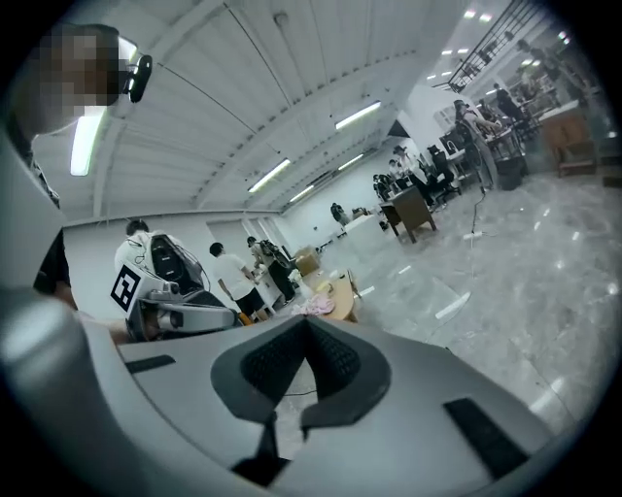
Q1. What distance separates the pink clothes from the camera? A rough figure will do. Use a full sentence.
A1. The pink clothes sits 103 cm from the camera.

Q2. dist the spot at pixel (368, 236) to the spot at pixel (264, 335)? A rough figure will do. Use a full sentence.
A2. The spot at pixel (368, 236) and the spot at pixel (264, 335) are 338 cm apart.

